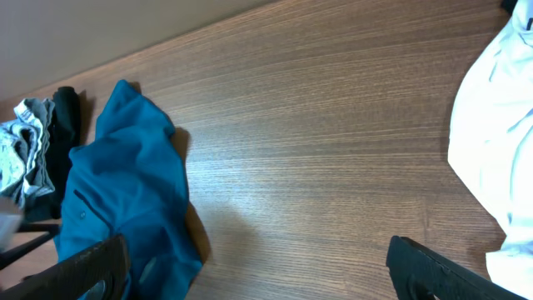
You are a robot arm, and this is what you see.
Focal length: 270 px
What's the range from the camera to the blue garment at pixel x=127, y=192?
=> Roughly 408 millimeters
what sideways move puts the gripper in line with the blue garment at pixel x=127, y=192?
=> 210 millimeters left
